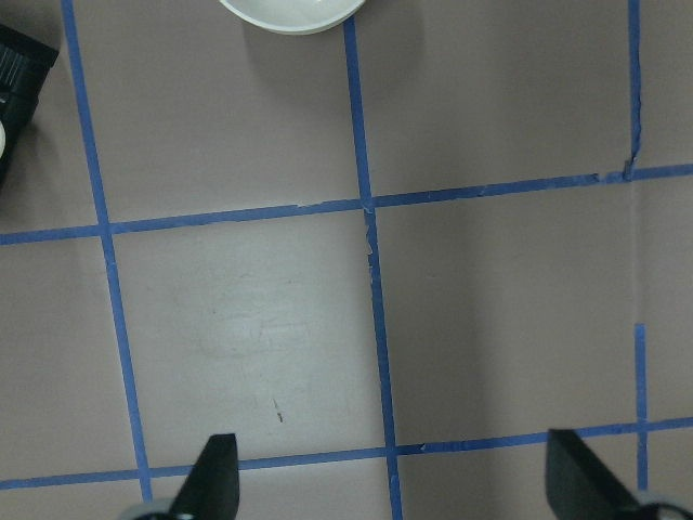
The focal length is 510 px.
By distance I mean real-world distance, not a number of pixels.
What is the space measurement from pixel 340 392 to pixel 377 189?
0.197 meters

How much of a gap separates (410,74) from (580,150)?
0.164m

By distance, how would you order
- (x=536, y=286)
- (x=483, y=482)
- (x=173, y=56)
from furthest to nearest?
(x=483, y=482)
(x=536, y=286)
(x=173, y=56)

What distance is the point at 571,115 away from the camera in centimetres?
44.2

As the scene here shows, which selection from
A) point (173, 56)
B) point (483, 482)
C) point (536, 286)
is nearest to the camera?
point (173, 56)

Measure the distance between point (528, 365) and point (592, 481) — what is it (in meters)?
0.389

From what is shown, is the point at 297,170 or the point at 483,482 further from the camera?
the point at 483,482

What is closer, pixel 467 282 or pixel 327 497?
pixel 467 282

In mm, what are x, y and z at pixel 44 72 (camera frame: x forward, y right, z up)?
(433, -267, 160)

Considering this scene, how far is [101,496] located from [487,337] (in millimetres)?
416

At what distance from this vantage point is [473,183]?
0.454m

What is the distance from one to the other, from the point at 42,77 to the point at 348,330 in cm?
34.9

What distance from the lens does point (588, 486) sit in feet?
0.373

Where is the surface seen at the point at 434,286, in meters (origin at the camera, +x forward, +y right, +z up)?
(0.470, 0.074, -0.026)

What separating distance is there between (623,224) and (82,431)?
0.548 meters

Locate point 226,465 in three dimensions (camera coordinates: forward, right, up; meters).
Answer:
(0.126, -0.032, -0.051)

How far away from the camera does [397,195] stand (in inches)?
17.96

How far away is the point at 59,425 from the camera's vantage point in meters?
0.494

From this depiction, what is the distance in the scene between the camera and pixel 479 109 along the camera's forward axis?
442 mm

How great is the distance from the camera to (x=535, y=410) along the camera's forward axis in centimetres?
48.9

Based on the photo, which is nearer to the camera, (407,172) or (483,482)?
(407,172)

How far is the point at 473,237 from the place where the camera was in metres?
0.462

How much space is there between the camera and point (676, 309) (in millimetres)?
471
